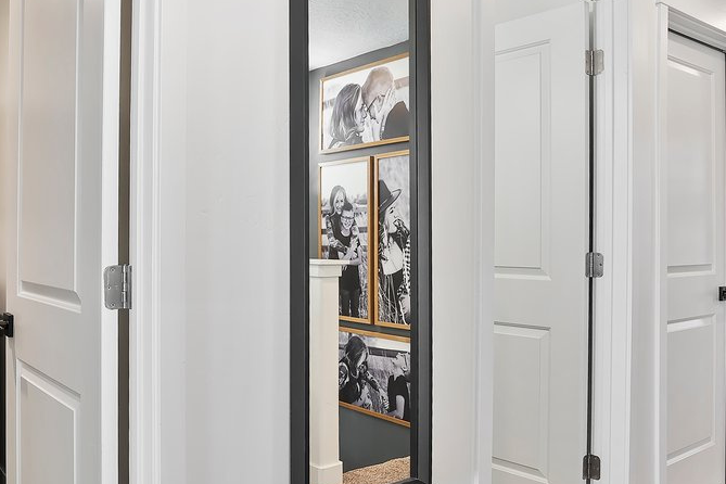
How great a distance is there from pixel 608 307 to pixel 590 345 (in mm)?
153

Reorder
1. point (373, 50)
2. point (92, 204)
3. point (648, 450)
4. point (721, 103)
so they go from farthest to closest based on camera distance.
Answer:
point (721, 103) > point (648, 450) > point (373, 50) > point (92, 204)

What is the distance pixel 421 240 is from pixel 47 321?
952mm

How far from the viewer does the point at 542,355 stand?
260 cm

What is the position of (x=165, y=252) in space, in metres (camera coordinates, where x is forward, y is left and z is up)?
(1.26, 0.38, -0.02)

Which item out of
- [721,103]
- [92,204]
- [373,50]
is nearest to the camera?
[92,204]

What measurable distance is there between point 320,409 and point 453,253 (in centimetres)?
58

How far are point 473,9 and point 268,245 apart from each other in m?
0.93

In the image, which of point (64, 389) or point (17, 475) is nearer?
point (64, 389)

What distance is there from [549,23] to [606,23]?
0.20m

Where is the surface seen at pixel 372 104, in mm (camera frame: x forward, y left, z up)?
(1595, -16, 321)

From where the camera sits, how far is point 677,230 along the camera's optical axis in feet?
9.24

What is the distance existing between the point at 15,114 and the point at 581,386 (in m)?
2.10

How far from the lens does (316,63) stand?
1.49m

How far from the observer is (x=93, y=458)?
1324 mm

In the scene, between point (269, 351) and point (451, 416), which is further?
point (451, 416)

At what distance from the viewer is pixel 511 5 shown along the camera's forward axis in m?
2.73

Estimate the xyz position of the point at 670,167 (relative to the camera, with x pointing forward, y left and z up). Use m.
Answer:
(2.78, -1.17, 0.28)

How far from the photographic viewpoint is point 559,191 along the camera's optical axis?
256 cm

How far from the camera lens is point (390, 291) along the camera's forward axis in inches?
63.3

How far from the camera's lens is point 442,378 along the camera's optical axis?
1760 mm

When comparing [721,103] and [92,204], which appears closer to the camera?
[92,204]

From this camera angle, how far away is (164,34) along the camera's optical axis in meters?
1.26
